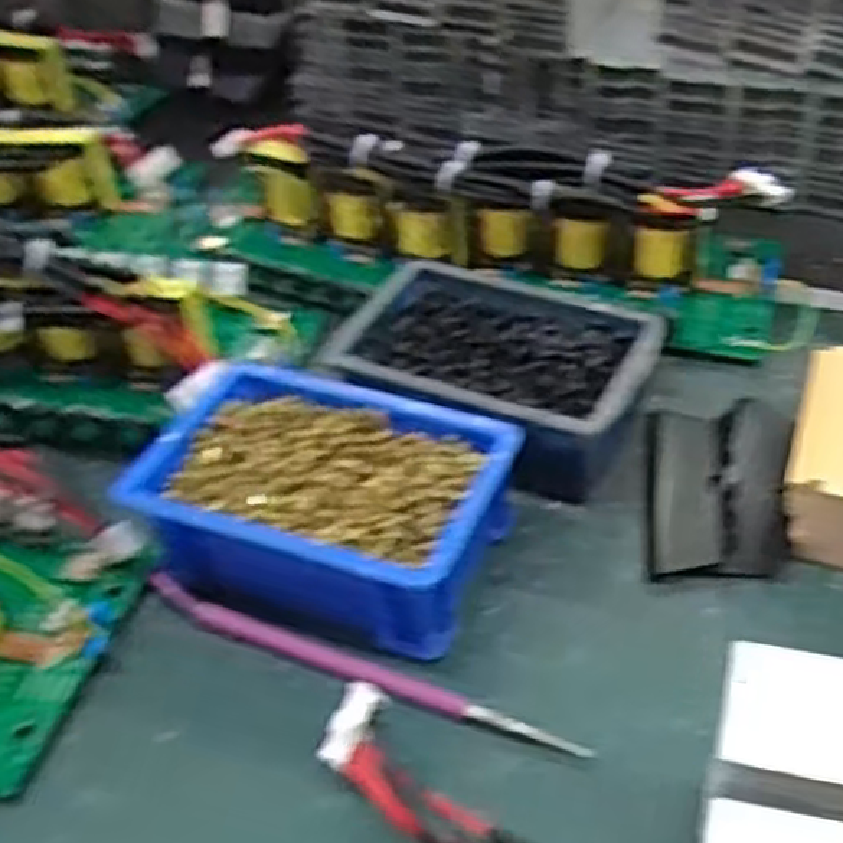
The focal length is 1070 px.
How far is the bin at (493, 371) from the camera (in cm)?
53.1
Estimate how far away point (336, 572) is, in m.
0.440
